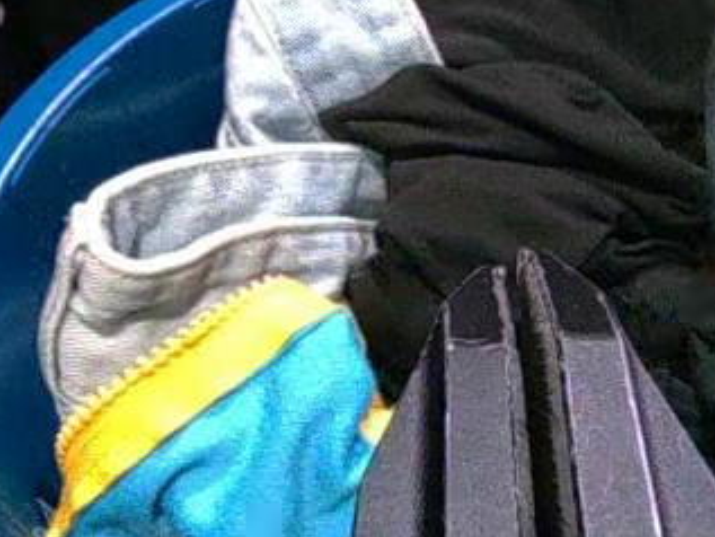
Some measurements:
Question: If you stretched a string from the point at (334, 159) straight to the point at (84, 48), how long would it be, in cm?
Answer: 9.0

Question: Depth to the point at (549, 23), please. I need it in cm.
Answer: 27.1

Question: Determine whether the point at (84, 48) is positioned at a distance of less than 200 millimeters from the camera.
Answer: no

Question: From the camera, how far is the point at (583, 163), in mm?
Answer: 247

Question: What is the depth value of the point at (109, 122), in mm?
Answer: 278

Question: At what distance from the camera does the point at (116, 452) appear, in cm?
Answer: 19.1

